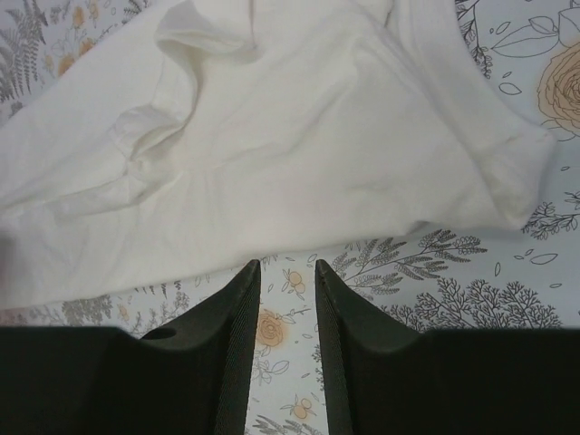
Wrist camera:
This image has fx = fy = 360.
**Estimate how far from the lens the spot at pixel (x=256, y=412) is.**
Roughly 11.6 in.

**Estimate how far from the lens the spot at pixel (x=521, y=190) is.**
Roughly 6.8 in.

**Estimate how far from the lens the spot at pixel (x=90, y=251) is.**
Roughly 15.2 in.

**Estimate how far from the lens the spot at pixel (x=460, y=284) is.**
Roughly 7.7 in.

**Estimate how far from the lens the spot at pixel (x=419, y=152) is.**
Roughly 7.6 in.

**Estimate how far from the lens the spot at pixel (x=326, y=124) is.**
Roughly 8.6 in.

